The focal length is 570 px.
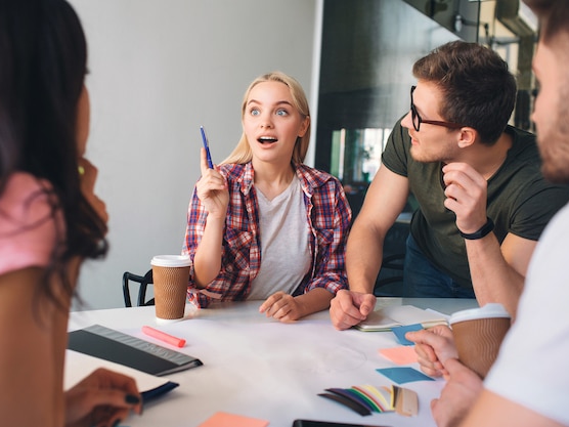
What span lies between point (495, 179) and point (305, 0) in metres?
2.81

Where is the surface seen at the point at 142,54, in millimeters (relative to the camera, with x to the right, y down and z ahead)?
(-809, -905, 3235)

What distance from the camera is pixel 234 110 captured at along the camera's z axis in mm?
3776

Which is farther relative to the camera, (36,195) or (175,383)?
(175,383)

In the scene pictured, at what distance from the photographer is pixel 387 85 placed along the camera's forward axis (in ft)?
13.4

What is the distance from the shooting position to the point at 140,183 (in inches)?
130

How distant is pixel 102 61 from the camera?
10.1ft

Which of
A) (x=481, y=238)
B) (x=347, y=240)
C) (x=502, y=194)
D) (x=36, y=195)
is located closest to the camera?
(x=36, y=195)

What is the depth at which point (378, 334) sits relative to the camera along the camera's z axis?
4.94 feet

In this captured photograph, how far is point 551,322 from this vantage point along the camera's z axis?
61cm

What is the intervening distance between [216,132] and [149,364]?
2675mm

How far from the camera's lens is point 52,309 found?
62 cm

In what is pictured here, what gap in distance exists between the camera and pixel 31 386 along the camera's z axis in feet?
1.96

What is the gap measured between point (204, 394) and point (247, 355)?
0.75 feet

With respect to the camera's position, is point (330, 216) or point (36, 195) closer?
point (36, 195)

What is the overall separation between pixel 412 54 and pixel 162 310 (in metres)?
3.05

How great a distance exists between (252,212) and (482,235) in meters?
0.81

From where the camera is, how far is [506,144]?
2.01m

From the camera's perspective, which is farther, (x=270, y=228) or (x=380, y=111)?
(x=380, y=111)

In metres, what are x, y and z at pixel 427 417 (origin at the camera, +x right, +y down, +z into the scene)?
(0.25, 0.36, 1.01)

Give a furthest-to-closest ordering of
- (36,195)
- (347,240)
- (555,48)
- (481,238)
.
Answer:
(347,240) → (481,238) → (555,48) → (36,195)

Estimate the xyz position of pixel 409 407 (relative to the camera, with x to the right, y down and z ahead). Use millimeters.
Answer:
(227, 351, 1033)

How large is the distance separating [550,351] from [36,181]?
58 centimetres
